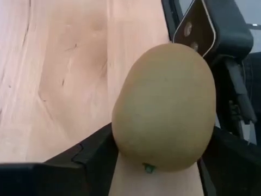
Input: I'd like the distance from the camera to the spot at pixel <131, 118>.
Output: 8 centimetres
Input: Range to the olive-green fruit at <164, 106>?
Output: 7 centimetres
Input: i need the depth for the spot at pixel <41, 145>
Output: 11 centimetres
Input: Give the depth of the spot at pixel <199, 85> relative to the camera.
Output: 8 centimetres
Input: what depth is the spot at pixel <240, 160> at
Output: 6 centimetres
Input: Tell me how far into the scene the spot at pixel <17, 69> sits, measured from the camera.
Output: 13 centimetres
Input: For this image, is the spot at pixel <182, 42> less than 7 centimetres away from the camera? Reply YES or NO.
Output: NO
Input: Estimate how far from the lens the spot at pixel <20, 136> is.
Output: 11 centimetres
